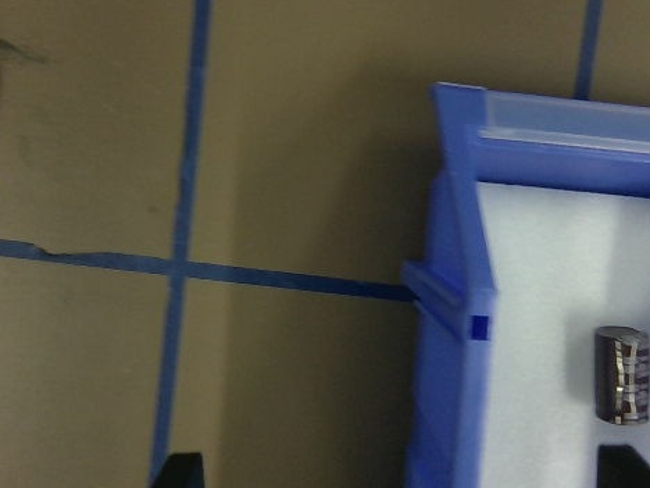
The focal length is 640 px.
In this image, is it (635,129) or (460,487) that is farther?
(635,129)

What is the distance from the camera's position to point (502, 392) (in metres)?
0.372

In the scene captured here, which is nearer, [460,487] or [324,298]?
[460,487]

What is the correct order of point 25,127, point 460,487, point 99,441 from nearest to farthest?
point 460,487 → point 25,127 → point 99,441

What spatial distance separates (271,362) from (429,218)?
12.6 cm

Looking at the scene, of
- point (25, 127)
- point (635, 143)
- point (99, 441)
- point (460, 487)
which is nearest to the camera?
point (460, 487)

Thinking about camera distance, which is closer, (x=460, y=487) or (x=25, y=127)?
(x=460, y=487)

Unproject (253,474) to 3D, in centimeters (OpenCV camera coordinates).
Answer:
(-4.3, 13.8, 39.2)

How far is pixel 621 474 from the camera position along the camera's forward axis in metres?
0.131

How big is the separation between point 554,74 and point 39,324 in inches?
13.00

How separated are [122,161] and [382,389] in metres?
0.201

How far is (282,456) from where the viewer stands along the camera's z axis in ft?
1.285

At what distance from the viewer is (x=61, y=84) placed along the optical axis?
351 mm

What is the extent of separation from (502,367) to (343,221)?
4.91 inches

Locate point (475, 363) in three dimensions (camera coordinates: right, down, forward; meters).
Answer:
(0.062, 0.049, 0.266)

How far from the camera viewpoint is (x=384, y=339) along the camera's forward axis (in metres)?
0.386

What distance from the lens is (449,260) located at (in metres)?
0.340

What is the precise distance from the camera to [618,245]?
1.208 feet

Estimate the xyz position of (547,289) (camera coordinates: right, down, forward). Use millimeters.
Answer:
(129, 27, 368)

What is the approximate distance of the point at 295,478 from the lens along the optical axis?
394 mm

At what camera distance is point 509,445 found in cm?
37.5

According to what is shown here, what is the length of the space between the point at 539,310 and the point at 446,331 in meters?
0.091

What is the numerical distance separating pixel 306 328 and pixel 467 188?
14.1 centimetres
